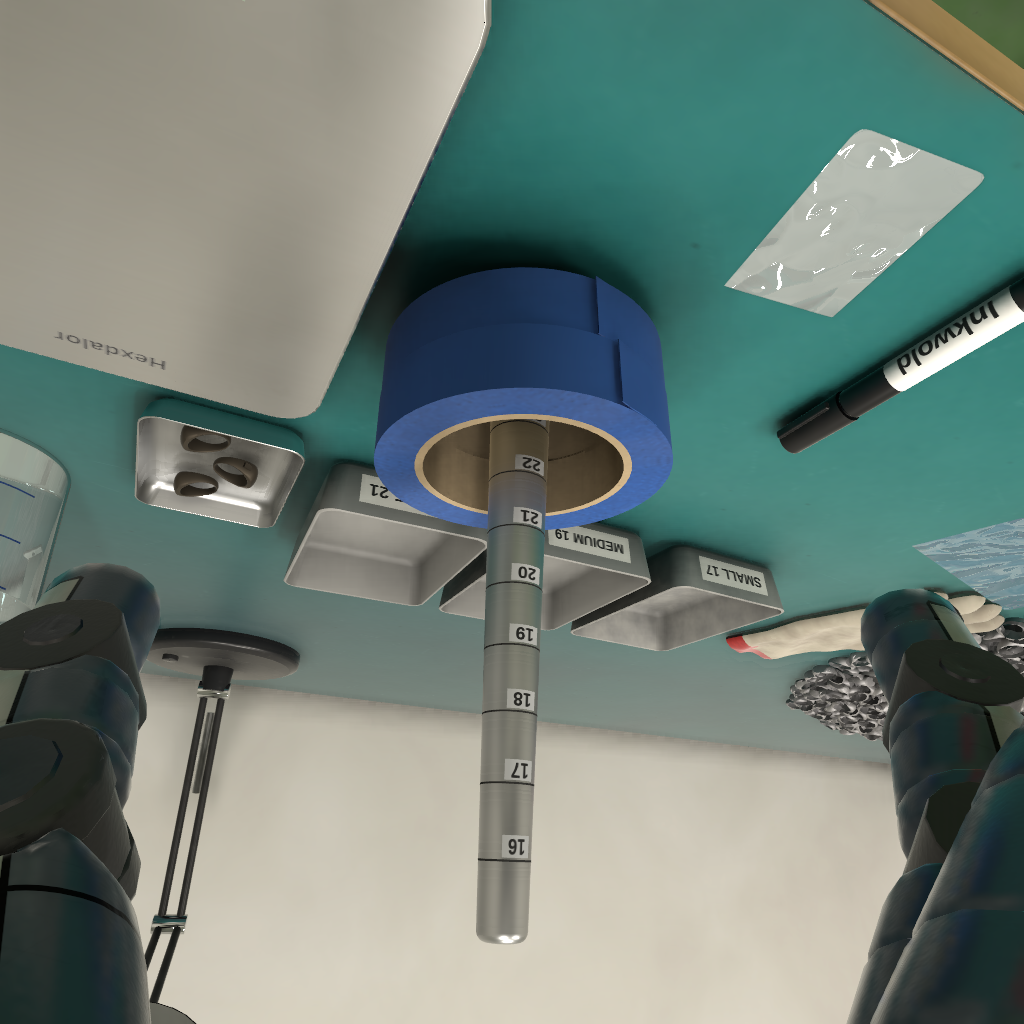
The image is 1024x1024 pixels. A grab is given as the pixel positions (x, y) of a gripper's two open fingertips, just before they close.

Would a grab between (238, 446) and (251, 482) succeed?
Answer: Yes

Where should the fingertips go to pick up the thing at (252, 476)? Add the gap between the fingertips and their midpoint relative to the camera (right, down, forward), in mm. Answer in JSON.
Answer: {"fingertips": [[200, 456], [270, 472]], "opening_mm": 38, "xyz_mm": [-156, -27, 403]}

